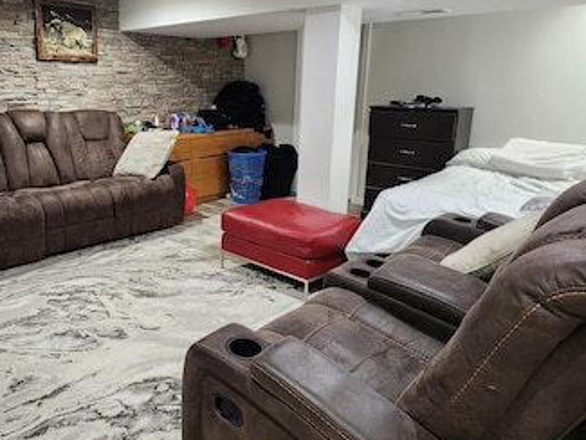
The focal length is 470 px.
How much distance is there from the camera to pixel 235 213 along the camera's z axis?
3.34 meters

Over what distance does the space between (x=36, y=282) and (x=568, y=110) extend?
4.63 meters

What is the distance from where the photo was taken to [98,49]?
176 inches

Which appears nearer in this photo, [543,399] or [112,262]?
[543,399]

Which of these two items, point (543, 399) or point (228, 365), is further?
point (228, 365)

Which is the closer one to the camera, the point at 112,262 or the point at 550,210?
the point at 550,210

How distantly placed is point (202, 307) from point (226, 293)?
0.26 metres

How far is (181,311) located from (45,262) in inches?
52.2

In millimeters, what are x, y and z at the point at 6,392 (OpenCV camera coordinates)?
(-1278, 766, 1882)

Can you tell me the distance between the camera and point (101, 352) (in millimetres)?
2246

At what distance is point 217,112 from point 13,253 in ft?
10.6

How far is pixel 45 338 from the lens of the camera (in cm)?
231

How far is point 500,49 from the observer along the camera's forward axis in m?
4.76

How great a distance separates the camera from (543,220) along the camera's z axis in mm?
1778

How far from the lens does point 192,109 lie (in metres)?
5.66

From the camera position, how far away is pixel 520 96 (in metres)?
4.77

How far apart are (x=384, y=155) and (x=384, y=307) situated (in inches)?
127

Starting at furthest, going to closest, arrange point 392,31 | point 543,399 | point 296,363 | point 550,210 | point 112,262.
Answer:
point 392,31
point 112,262
point 550,210
point 296,363
point 543,399

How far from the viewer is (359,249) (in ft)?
10.4

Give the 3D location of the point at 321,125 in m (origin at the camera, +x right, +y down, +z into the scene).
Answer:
(0.18, -0.74, 3.72)

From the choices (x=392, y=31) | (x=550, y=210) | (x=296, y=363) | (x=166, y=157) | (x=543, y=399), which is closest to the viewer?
(x=543, y=399)

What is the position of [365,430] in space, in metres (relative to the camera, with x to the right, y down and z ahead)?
(0.14, 0.46, 1.09)

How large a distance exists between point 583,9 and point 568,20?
0.38 ft
